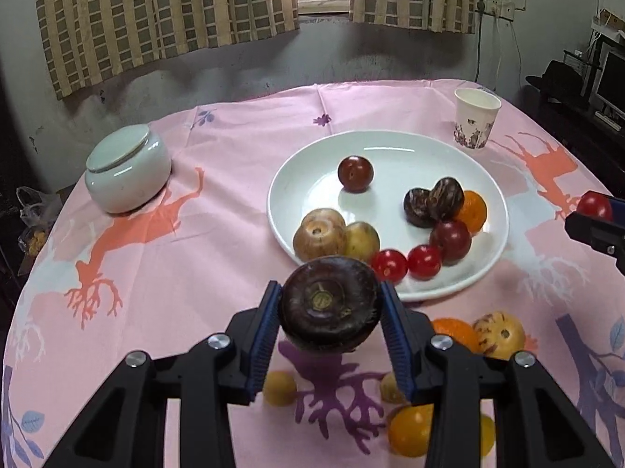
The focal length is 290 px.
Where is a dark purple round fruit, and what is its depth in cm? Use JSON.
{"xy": [330, 308], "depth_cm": 10.2}
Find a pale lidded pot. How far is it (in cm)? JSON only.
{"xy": [127, 168], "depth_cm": 29.8}
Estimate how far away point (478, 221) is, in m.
0.255
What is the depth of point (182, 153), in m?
0.409
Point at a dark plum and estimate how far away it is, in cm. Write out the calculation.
Position in the image: (355, 173)
Edges: (355, 155), (355, 193)
Size in pixels = 193 - 155 = 38 px
Actual size ≈ 4.2 cm
Depth = focal length · actual size / size in pixels = 290 · 4.2 / 38 = 32.1 cm
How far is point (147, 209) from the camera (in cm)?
32.9
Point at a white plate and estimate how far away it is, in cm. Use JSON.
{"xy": [423, 152], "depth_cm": 36.4}
